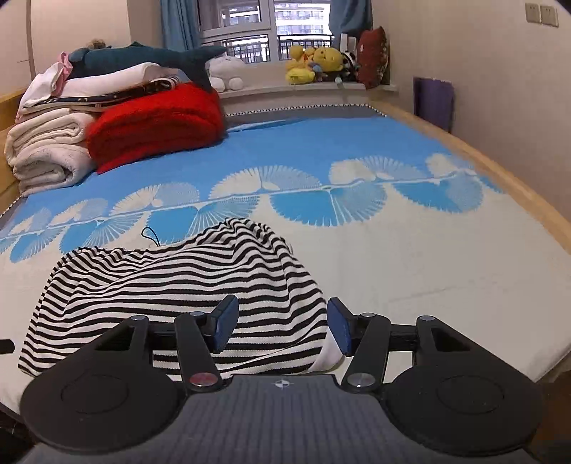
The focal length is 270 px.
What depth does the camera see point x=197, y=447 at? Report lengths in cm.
I'd say 3.6 centimeters.
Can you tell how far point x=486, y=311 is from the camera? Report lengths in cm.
32.8 centimeters or so.
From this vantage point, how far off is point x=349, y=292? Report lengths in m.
Estimated at 0.404 meters.
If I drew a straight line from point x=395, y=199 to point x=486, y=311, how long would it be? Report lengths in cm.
My estimate is 34.6 centimeters.
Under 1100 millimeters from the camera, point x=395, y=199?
yep
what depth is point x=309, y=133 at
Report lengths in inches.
Depth: 40.2 inches.
